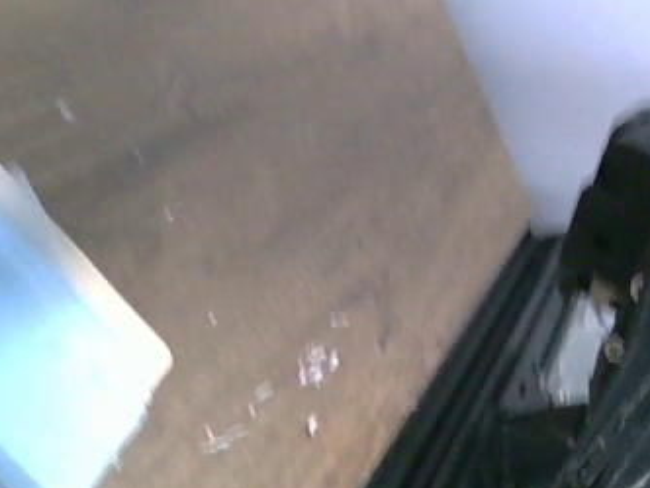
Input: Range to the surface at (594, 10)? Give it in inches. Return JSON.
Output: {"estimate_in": 26.2}
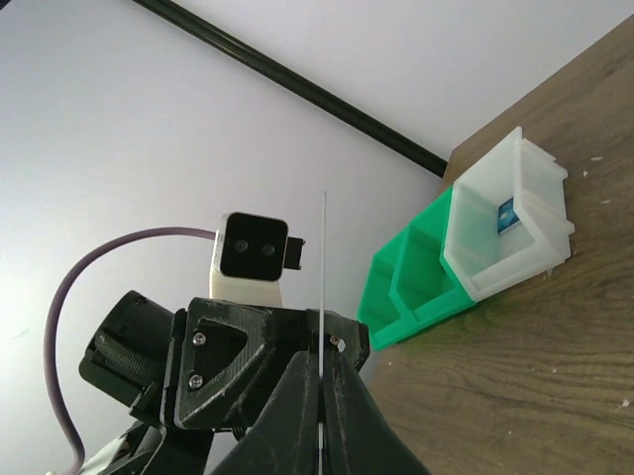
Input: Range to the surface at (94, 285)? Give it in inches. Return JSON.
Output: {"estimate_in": 25.9}
